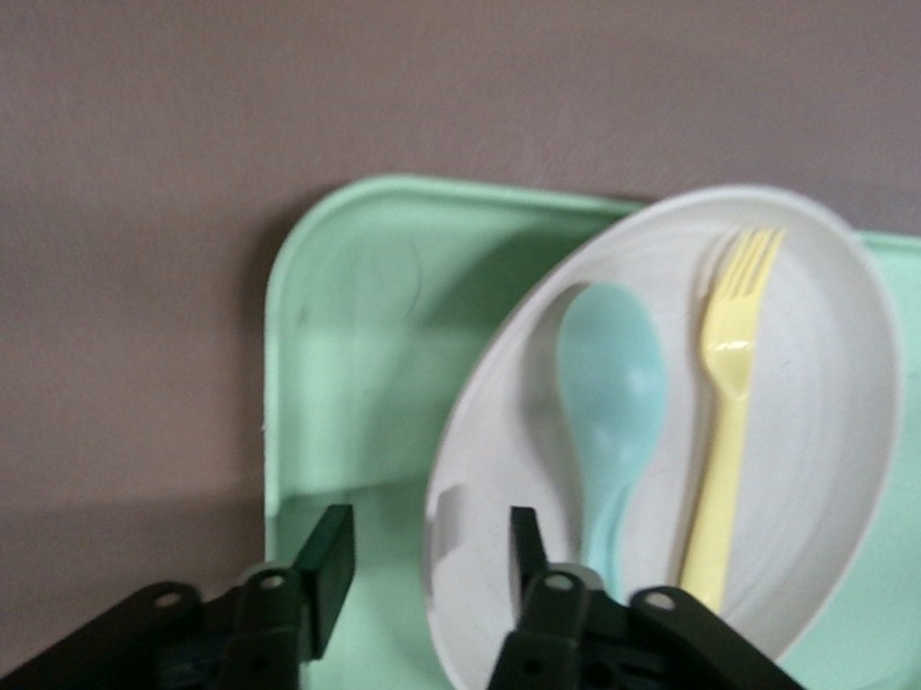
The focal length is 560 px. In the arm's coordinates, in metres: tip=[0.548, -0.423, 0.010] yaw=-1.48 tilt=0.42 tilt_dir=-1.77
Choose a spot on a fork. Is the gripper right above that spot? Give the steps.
Fork: pixel (730, 319)
Where the gripper would land: (430, 561)
Error right in the picture: about 0.108 m
Error up in the picture: about 0.064 m
Picture right, in the arm's axes = (cos(yaw), sin(yaw)) = (cos(-1.48), sin(-1.48)) = (0.091, -0.996)
Picture up, in the arm's axes = (-sin(yaw), cos(yaw)) = (0.996, 0.091)
Move = error right * picture right + error up * picture up = 0.108 * (0.091, -0.996) + 0.064 * (0.996, 0.091) = (0.074, -0.102) m
Target = tip + move = (0.548, -0.423) + (0.074, -0.102) = (0.622, -0.525) m
Distance to move = sqrt(0.074^2 + (-0.102)^2) = 0.126 m
Lined up (within 0.02 m)? 0.126 >= 0.02, so no
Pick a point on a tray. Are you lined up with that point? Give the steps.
Tray: pixel (395, 281)
Where the gripper would land: (430, 561)
Error right in the picture: about -0.006 m
Error up in the picture: about 0.083 m
Picture right, in the arm's axes = (cos(yaw), sin(yaw)) = (cos(-1.48), sin(-1.48)) = (0.091, -0.996)
Picture up, in the arm's axes = (-sin(yaw), cos(yaw)) = (0.996, 0.091)
Move = error right * picture right + error up * picture up = -0.006 * (0.091, -0.996) + 0.083 * (0.996, 0.091) = (0.082, 0.014) m
Target = tip + move = (0.548, -0.423) + (0.082, 0.014) = (0.630, -0.409) m
Distance to move = sqrt(0.082^2 + 0.014^2) = 0.083 m
Lined up (within 0.02 m)? 0.083 >= 0.02, so no
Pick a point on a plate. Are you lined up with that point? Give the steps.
Plate: pixel (826, 381)
Where the gripper would land: (430, 561)
Error right in the picture: about 0.160 m
Error up in the picture: about 0.038 m
Picture right, in the arm's axes = (cos(yaw), sin(yaw)) = (cos(-1.48), sin(-1.48)) = (0.091, -0.996)
Picture up, in the arm's axes = (-sin(yaw), cos(yaw)) = (0.996, 0.091)
Move = error right * picture right + error up * picture up = 0.160 * (0.091, -0.996) + 0.038 * (0.996, 0.091) = (0.052, -0.156) m
Target = tip + move = (0.548, -0.423) + (0.052, -0.156) = (0.600, -0.579) m
Distance to move = sqrt(0.052^2 + (-0.156)^2) = 0.164 m
Lined up (within 0.02 m)? 0.164 >= 0.02, so no
